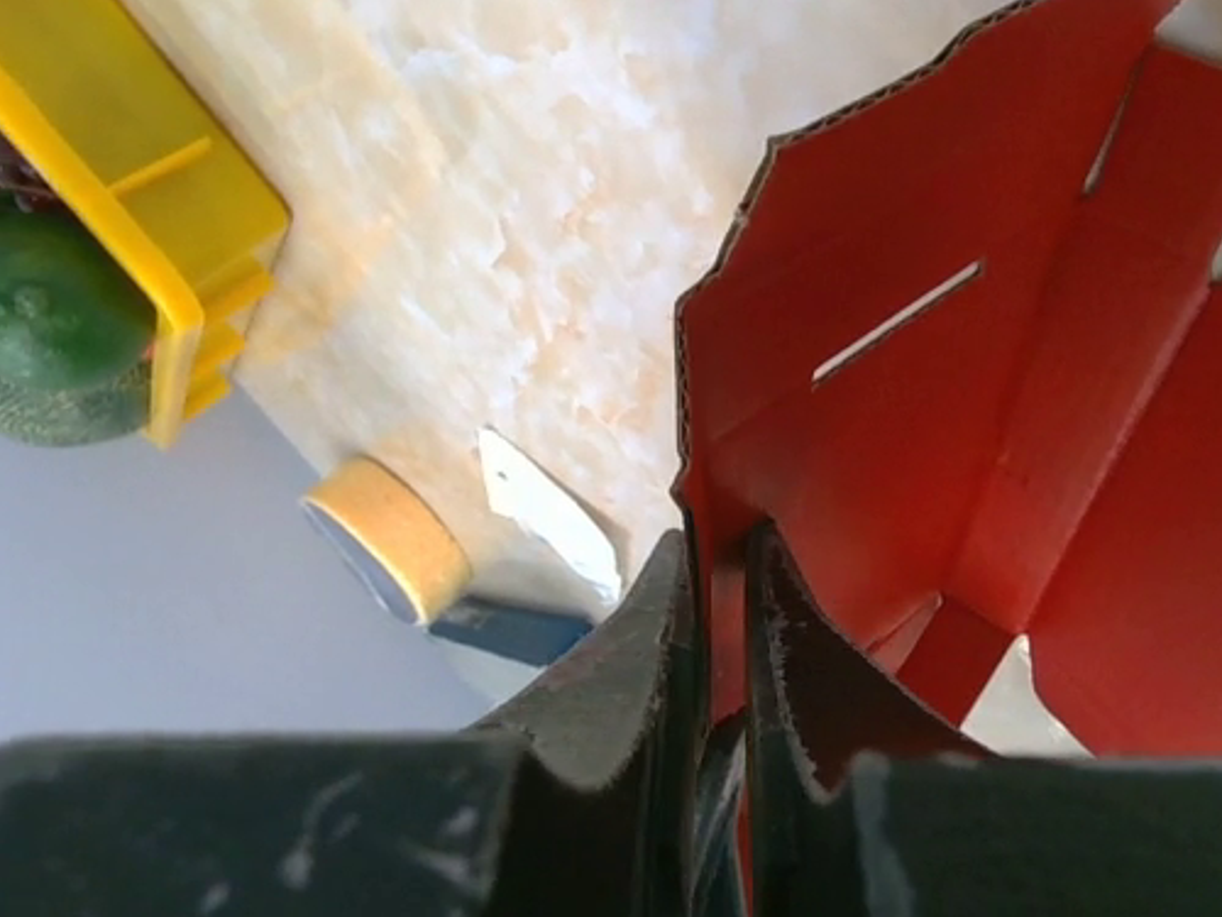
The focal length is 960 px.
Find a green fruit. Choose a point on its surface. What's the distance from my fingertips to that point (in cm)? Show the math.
Where the fingertips would meet: pixel (728, 546), depth: about 14.9 cm
Green fruit: pixel (59, 321), depth: about 32.5 cm
Forward = object depth - fingertip depth = 32.5 - 14.9 = 17.6 cm
Right of the fingertips: about -23.4 cm
Down from the fingertips: about -5.3 cm
Total distance = sqrt(forward^2 + right^2 + down^2) = sqrt(17.6^2 + (-23.4)^2 + (-5.3)^2) = 29.8 cm
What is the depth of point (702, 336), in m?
0.108
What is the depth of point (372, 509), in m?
0.519
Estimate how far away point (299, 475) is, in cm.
69.5
